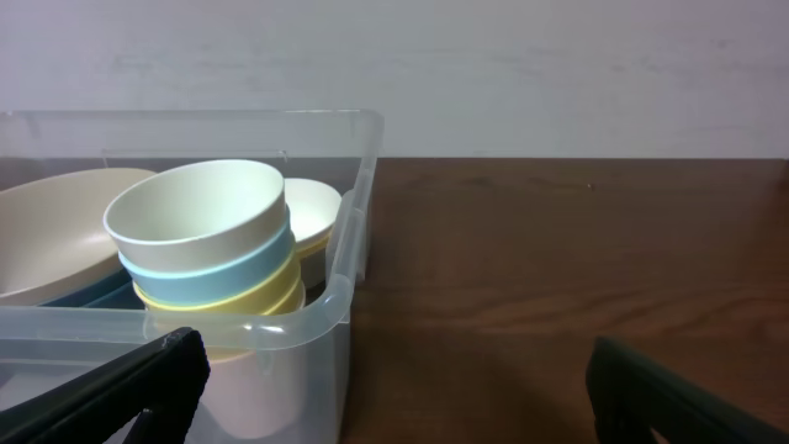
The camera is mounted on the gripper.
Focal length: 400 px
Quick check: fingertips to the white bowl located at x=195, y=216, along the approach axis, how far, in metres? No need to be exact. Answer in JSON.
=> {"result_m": 0.10}
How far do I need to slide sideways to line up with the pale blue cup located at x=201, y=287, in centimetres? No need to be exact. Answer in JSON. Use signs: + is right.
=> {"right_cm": -8}
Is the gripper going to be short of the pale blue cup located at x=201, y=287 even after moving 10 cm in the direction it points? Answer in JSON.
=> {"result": false}
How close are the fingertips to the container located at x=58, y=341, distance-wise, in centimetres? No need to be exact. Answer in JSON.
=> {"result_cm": 13}
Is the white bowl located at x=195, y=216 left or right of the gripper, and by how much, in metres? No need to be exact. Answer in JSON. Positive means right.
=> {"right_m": -0.09}
